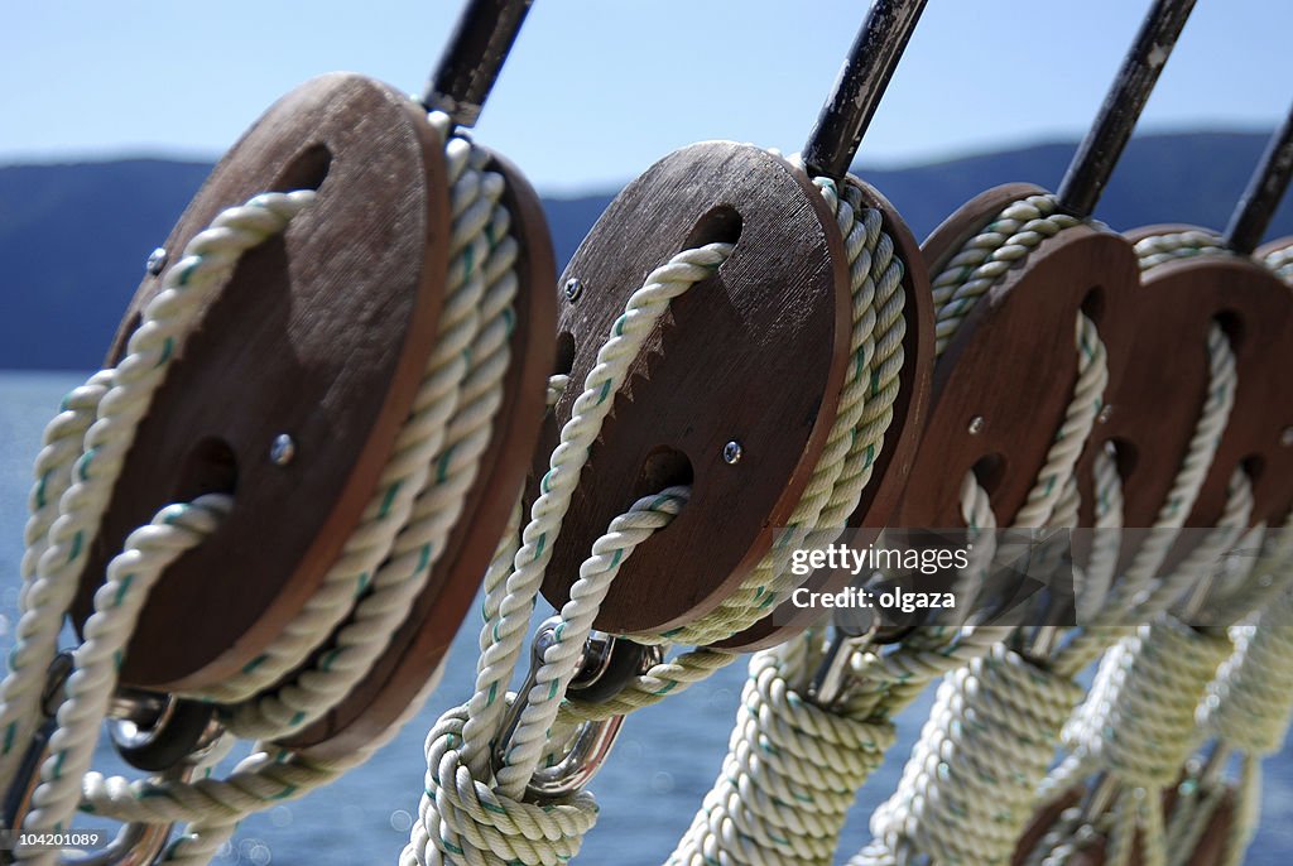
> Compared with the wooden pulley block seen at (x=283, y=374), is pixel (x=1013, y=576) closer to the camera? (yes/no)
No.
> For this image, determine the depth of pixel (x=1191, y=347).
About 95.5cm.
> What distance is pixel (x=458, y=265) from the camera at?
About 65.9cm.
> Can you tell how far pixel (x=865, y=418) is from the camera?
About 75.4cm.
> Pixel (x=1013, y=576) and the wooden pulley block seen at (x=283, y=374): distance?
About 36.3cm.
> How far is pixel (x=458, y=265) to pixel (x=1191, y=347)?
About 41.3cm.
